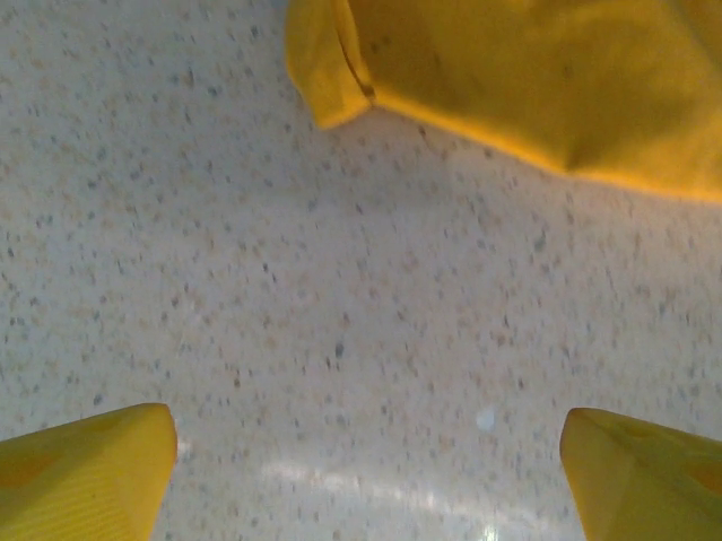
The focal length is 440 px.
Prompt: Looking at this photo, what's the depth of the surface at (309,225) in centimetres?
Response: Depth: 16.2 centimeters.

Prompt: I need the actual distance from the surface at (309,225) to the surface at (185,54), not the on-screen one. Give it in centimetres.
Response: Straight line: 7.5 centimeters.

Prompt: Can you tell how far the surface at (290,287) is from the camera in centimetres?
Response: 16.4 centimeters from the camera.

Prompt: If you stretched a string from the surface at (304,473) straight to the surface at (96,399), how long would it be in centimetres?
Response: roughly 8.5 centimeters

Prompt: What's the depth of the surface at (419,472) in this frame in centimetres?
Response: Its depth is about 17.2 centimeters.

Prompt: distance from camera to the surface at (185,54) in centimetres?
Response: About 15.6 centimeters from the camera.

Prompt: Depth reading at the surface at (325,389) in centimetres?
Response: Maybe 16.8 centimeters.

